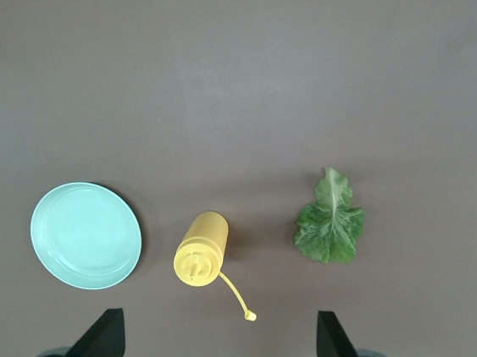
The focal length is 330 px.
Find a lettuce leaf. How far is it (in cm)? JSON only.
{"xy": [330, 225], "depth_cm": 56.1}
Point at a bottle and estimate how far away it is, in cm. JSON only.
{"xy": [199, 255], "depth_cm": 41.7}
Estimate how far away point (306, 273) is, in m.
0.599
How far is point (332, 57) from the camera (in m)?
0.518
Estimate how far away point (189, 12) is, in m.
0.513
